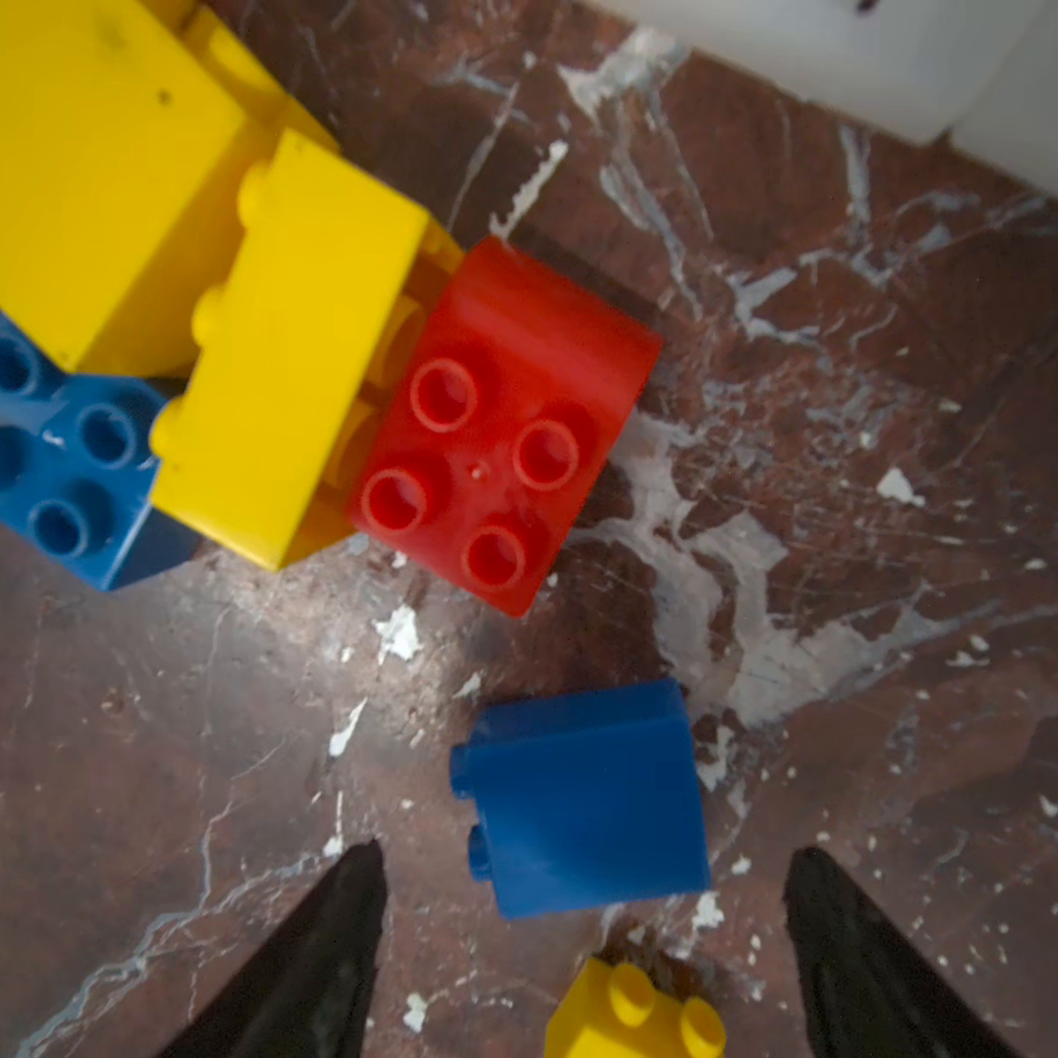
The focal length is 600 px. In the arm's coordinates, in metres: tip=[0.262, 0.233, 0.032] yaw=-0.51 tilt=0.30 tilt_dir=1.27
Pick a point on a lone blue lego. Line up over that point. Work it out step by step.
Lone blue lego: pixel (586, 796)
Going straight down, the gripper lands at: (575, 837)
Offset right in the image ~ 0.001 m
Offset up in the image ~ 0.008 m
Image right, in the arm's axes = (cos(yaw), sin(yaw)) = (cos(-0.51), sin(-0.51)) = (0.873, -0.488)
Image up, in the arm's axes = (-sin(yaw), cos(yaw)) = (0.488, 0.873)
Move = offset right * image right + offset up * image up = 0.001 * (0.873, -0.488) + 0.008 * (0.488, 0.873) = (0.005, 0.006) m
Goal = tip + move = (0.262, 0.233) + (0.005, 0.006) = (0.267, 0.239) m
Distance to move = sqrt(0.005**2 + 0.006**2) = 0.008 m
Lined up to begin with (within 0.02 m)? 0.008 < 0.02, so yes
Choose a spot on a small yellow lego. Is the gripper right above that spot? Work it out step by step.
Small yellow lego: pixel (632, 1012)
Going straight down, the gripper lands at: (575, 837)
Offset right in the image ~ 0.011 m
Offset up in the image ~ -0.038 m
Image right, in the arm's axes = (cos(yaw), sin(yaw)) = (cos(-0.51), sin(-0.51)) = (0.873, -0.488)
Image up, in the arm's axes = (-sin(yaw), cos(yaw)) = (0.488, 0.873)
Move = offset right * image right + offset up * image up = 0.011 * (0.873, -0.488) + (-0.038) * (0.488, 0.873) = (-0.009, -0.039) m
Goal = tip + move = (0.262, 0.233) + (-0.009, -0.039) = (0.253, 0.194) m
Distance to move = sqrt((-0.009)**2 + (-0.039)**2) = 0.040 m
Lined up (within 0.02 m)? 0.040 >= 0.02, so no
